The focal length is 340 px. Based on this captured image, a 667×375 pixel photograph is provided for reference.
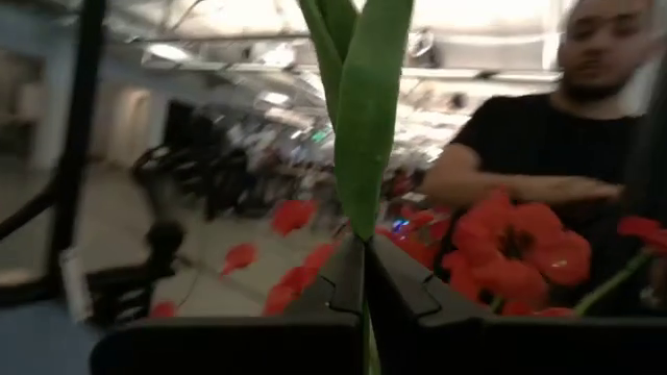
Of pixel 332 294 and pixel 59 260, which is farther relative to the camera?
pixel 59 260

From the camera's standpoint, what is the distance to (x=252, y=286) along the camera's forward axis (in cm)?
294.3

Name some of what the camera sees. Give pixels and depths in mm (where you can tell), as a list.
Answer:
- green-stemmed flower [367, 115]: 101 mm
- person [551, 156]

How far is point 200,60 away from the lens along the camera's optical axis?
486.1cm

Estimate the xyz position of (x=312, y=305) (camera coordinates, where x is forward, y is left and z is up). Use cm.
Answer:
(6.1, 0.4, -2.1)

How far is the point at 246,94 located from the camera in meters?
5.017

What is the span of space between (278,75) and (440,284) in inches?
207.25

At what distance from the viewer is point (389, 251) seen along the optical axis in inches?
3.48

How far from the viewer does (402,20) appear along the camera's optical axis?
99 mm

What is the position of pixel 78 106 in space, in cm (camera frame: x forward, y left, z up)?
(67.0, 51.6, 16.9)

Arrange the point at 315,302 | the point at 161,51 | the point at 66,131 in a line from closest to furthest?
1. the point at 315,302
2. the point at 66,131
3. the point at 161,51

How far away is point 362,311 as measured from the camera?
0.063 m

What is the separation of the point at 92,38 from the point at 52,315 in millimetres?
549

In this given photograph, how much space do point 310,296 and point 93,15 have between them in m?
0.863

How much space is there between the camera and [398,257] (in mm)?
84

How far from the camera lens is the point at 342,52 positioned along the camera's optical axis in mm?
109
